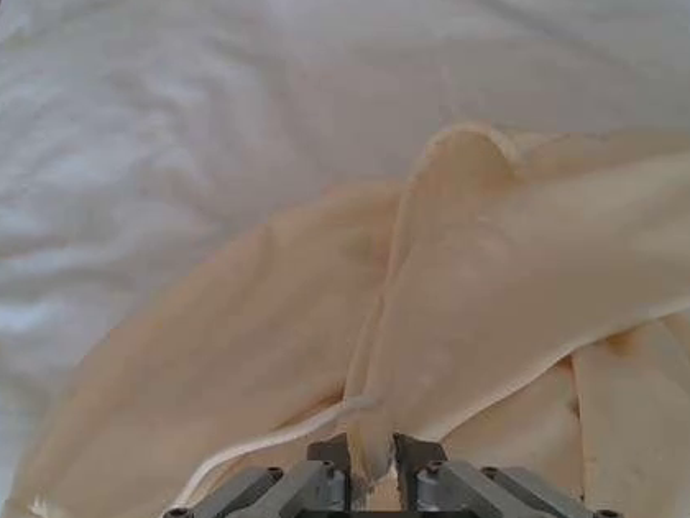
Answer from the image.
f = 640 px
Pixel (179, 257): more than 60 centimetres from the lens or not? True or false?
False
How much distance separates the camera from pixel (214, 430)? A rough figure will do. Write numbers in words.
Twenty-seven centimetres
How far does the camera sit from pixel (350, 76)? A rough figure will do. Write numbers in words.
Forty-nine centimetres
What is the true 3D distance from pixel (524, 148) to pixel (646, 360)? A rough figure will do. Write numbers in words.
Twelve centimetres
